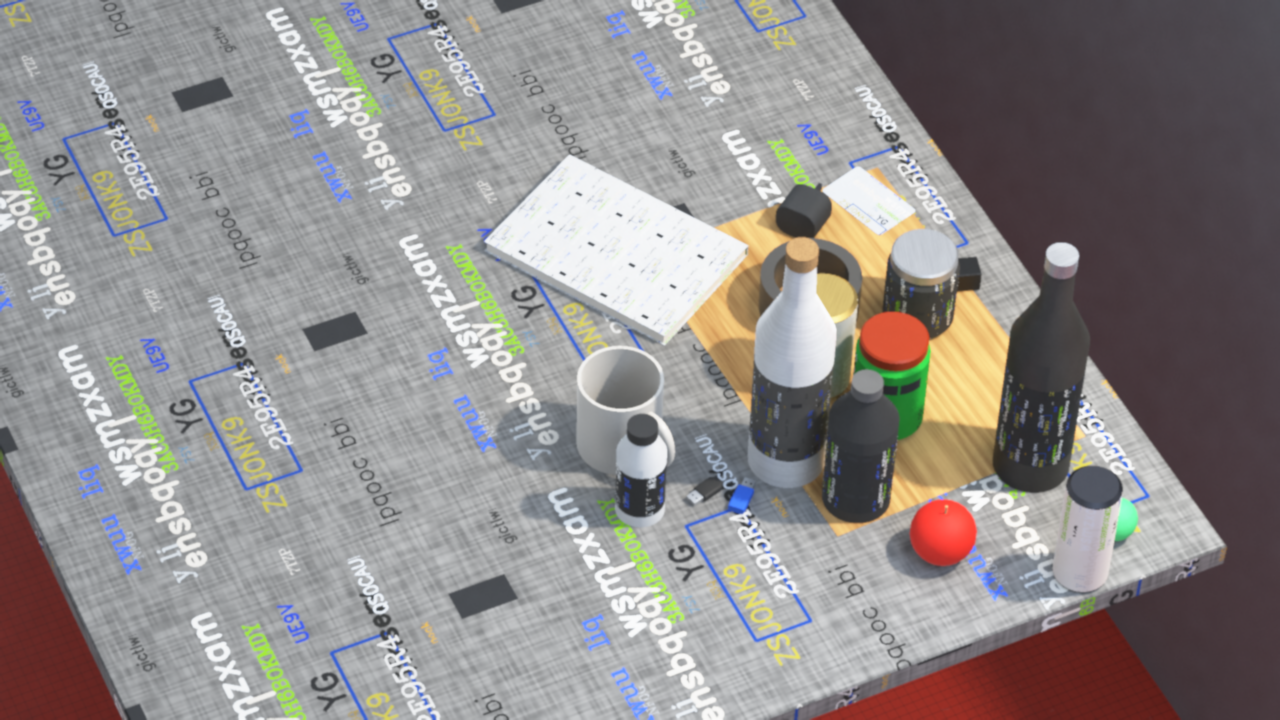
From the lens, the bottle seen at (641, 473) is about 3.68 m away.
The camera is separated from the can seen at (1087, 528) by 3.62 m.
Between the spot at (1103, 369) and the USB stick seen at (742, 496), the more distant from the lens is the spot at (1103, 369).
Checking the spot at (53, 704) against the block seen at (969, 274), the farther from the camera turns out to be the spot at (53, 704).
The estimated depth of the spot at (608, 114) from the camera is 4.11 m.
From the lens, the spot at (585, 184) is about 4.02 m away.
